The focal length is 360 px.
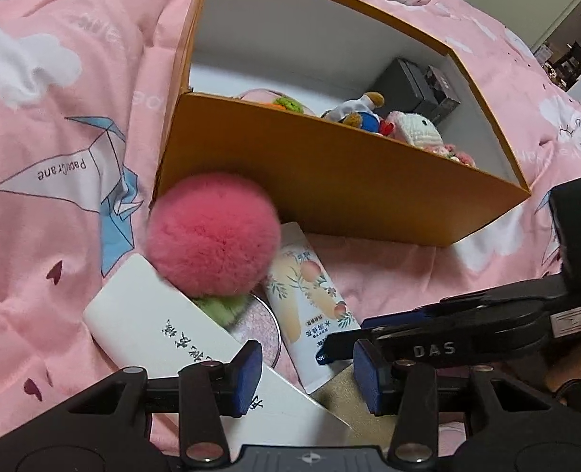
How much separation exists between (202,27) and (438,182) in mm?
272

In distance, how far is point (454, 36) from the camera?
729mm

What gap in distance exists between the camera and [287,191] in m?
0.226

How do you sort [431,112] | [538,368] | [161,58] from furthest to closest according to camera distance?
[431,112], [161,58], [538,368]

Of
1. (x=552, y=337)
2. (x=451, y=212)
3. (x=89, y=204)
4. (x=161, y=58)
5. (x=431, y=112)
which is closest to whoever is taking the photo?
(x=552, y=337)

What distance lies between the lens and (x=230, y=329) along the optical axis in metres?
0.213

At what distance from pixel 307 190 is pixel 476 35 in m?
1.058

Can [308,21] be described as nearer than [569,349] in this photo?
No

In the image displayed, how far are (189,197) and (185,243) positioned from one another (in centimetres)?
2.5

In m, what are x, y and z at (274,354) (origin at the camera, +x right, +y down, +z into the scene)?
(-0.011, 0.076, 0.219)

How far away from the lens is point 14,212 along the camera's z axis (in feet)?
0.500

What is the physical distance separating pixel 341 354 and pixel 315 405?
0.164 ft

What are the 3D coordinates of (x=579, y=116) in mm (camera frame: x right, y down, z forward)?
(541, -243, 477)

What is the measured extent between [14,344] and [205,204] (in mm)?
133

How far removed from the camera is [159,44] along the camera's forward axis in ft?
1.036

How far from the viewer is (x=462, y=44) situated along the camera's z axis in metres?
0.714

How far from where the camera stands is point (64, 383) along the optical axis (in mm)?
157

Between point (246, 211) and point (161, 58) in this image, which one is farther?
point (161, 58)

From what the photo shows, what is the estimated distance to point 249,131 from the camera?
17.3 cm

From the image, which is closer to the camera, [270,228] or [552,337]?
[552,337]

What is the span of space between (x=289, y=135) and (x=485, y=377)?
0.145 meters

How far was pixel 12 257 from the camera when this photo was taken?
0.154 metres

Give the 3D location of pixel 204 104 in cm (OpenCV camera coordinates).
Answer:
(-4.0, -6.1, 15.2)
